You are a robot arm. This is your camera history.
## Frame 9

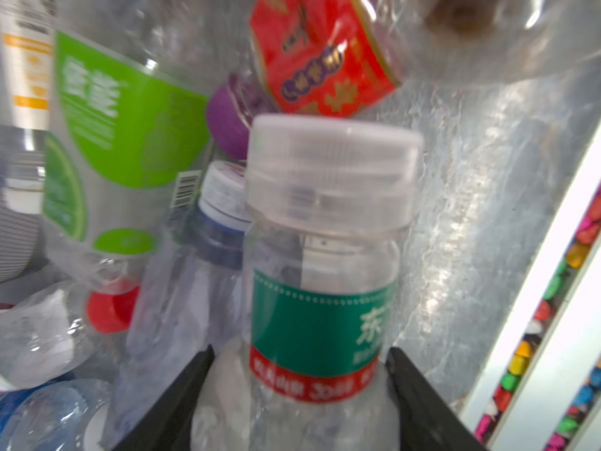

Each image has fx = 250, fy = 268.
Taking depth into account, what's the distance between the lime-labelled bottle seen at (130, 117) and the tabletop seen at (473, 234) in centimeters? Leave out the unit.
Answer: 14.9
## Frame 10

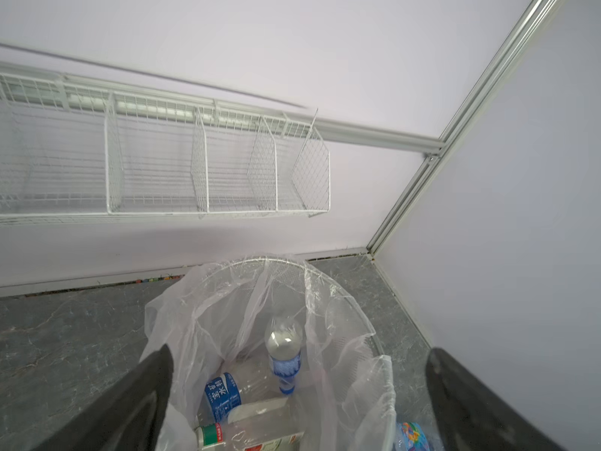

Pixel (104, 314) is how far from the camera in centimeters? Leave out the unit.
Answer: 50.1
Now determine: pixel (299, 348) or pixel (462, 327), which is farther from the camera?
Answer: pixel (462, 327)
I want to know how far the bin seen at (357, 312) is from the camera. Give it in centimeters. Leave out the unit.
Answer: 35.4
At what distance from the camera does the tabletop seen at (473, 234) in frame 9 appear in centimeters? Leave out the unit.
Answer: 11.8
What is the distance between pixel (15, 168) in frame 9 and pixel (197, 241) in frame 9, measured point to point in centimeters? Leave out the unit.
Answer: 10.8
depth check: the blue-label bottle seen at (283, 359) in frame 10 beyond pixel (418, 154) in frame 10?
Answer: no
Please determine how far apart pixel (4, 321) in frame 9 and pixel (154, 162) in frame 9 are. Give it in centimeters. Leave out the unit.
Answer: 16.2
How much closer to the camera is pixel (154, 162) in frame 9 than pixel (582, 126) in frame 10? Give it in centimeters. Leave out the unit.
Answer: 40.4
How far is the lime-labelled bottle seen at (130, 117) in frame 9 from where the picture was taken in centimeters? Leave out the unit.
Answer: 9.1
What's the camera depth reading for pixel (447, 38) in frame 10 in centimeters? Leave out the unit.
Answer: 51.9
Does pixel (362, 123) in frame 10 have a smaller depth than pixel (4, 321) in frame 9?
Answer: no
